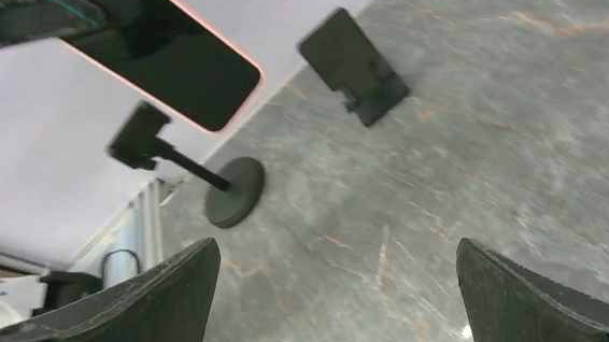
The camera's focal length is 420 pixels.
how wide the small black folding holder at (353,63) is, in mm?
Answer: About 66 millimetres.
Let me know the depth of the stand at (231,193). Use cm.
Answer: About 59.7 centimetres.
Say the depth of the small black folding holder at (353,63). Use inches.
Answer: About 18.4 inches.
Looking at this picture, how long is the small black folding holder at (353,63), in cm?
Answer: About 12.8 centimetres.
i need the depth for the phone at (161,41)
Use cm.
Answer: About 31.3 centimetres.
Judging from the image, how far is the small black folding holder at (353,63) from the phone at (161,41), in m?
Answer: About 0.216 metres.
